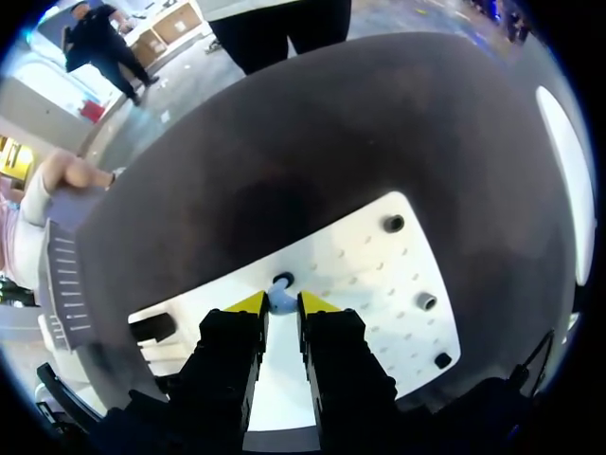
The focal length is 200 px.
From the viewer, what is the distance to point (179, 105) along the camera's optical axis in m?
1.212

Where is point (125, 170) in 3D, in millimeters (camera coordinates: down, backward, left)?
(-70, -197, 226)

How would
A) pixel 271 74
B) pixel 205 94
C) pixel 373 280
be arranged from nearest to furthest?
pixel 373 280, pixel 271 74, pixel 205 94

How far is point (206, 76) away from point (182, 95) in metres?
0.256

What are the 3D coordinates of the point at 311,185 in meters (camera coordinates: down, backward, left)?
(-0.026, -0.141, -0.014)

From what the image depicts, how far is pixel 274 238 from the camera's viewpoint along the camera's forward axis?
13.9 cm

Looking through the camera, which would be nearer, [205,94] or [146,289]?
[146,289]

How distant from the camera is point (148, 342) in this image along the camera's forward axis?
0.467 feet

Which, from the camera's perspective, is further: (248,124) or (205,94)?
(205,94)

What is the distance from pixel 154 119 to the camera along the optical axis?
1.257m

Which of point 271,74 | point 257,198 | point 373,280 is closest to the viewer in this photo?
point 373,280

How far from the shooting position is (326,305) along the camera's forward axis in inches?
4.00

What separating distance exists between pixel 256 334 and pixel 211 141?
164 mm

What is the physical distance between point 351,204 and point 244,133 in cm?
10.9

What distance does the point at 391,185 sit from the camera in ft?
0.422

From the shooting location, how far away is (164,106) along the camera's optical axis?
1264 mm

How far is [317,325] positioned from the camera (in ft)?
0.288

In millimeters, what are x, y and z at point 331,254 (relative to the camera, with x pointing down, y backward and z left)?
(21, -123, -25)

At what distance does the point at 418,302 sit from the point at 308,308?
2.93 inches

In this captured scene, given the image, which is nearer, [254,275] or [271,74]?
[254,275]

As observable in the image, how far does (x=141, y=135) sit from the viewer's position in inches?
49.84

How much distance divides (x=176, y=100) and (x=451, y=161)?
5.960 feet

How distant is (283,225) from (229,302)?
2.73 inches
